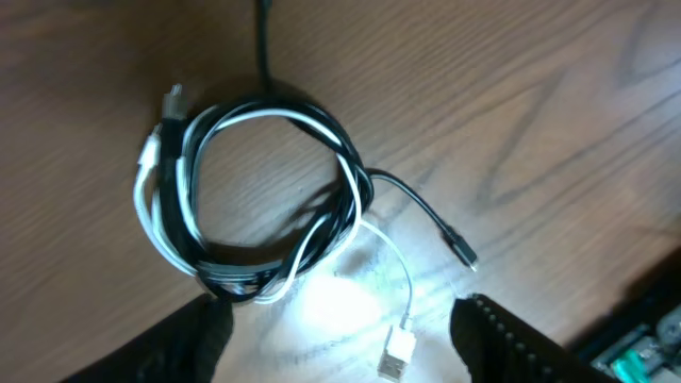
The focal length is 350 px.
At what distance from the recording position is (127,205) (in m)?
0.20

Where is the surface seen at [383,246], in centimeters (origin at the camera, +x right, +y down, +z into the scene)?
(2.8, 3.7, 23.9)

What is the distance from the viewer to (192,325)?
0.08m

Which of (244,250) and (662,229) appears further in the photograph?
(662,229)

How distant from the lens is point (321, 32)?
0.671 feet

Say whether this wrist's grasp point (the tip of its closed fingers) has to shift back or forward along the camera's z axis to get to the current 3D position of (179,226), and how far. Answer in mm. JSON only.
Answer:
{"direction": "forward", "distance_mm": 102}

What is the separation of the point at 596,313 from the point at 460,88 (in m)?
0.23

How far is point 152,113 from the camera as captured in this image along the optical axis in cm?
19.5

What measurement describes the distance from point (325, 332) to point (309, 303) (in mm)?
26

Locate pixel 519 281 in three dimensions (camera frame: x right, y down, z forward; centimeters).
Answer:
(13.8, 7.0, 26.8)

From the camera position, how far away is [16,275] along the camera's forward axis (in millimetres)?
197

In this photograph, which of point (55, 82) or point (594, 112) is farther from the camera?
point (594, 112)

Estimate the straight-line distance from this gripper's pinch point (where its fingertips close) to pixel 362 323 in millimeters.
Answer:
165

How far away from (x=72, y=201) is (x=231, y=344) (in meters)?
0.13

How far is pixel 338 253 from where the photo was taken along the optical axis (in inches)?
9.12

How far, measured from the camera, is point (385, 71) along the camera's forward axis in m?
0.22

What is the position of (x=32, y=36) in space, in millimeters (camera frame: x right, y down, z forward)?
(-161, -80, 177)

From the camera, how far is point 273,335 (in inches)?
9.29

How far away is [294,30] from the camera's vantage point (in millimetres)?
201

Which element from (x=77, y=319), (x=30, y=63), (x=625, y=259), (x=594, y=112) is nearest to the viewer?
(x=30, y=63)

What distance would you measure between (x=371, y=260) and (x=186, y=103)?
0.501 feet

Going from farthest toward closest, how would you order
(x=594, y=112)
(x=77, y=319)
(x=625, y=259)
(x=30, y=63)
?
(x=625, y=259) → (x=594, y=112) → (x=77, y=319) → (x=30, y=63)

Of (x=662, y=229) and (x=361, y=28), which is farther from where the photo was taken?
(x=662, y=229)

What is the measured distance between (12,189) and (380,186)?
0.693ft

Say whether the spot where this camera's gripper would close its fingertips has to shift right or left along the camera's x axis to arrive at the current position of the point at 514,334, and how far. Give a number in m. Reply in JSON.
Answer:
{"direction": "right", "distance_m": 0.037}

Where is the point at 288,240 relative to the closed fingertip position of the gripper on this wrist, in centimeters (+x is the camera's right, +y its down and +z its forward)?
(-3.4, -0.2, 13.0)

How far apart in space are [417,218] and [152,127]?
175 millimetres
